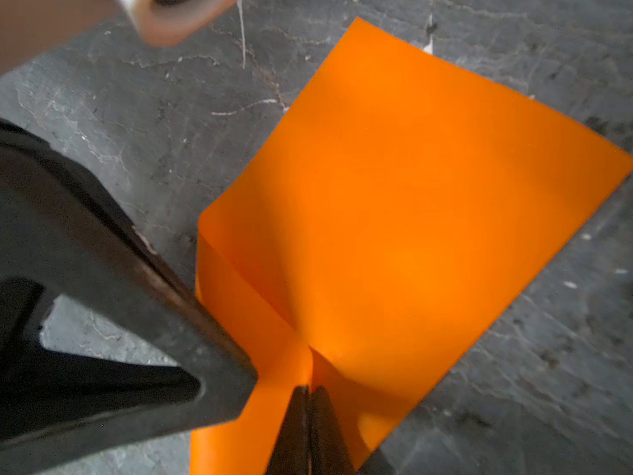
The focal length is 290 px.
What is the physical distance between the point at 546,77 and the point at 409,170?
0.155ft

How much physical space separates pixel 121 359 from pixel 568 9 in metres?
0.20

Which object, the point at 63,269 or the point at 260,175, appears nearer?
the point at 63,269

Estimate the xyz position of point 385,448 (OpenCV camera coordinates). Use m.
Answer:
(0.021, 0.061, 0.090)

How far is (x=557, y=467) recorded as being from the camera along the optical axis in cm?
7.7

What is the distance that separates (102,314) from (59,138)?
0.16 metres

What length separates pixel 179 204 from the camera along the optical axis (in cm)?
12.9

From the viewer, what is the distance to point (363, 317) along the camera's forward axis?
9.5cm

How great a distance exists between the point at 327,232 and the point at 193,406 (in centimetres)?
6.3

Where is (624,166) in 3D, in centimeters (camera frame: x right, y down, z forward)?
(8.4, -1.8, 8.1)

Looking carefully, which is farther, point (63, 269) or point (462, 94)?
point (462, 94)

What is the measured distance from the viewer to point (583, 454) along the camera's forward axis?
0.250ft

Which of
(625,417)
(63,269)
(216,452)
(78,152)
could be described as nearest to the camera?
(63,269)

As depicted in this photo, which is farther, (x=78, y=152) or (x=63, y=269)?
(x=78, y=152)

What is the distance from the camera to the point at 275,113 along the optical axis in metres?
0.12

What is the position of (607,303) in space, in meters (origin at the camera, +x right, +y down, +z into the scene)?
(0.077, 0.016, 0.078)

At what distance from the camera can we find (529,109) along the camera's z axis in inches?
3.50

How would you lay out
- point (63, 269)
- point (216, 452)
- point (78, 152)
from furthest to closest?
point (78, 152) → point (216, 452) → point (63, 269)

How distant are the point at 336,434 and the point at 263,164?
0.295ft

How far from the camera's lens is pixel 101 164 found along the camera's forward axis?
0.489 feet

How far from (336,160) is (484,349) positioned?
0.07 m

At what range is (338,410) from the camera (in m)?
0.09

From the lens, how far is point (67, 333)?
0.460 ft
